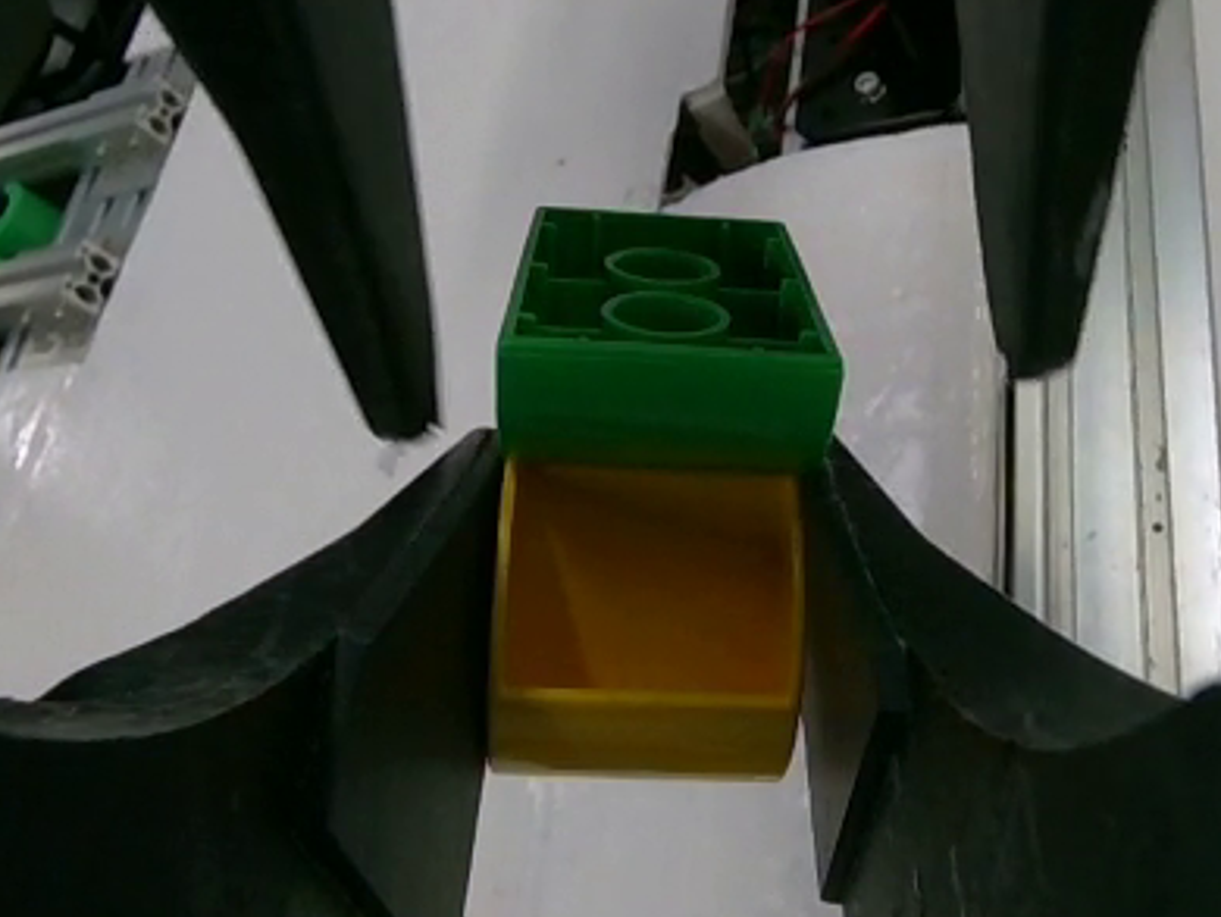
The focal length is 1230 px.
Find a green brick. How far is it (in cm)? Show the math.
Location: (662, 339)
Endpoints: (502, 333), (834, 347)
Size in the image = √((834 - 502)² + (347 - 333)²) = 332 px
Physical size ≈ 3.1 cm
Distance from the camera = focal length · physical size / size in the image = 1230 · 3.1 / 332 = 11.5 cm
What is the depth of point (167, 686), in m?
0.07
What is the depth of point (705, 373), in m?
0.11
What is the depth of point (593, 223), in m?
0.15
